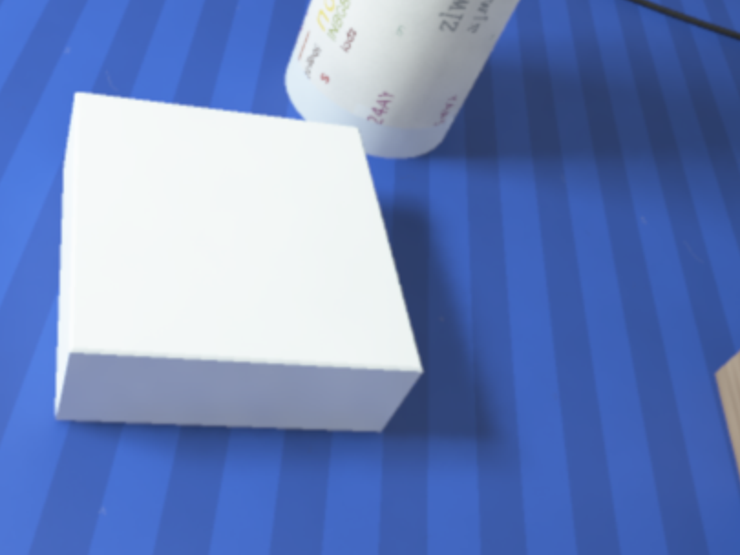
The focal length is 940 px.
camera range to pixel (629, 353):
327 mm
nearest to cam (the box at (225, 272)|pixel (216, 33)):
the box at (225, 272)
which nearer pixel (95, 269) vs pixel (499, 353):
pixel (95, 269)
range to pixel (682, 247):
375 mm
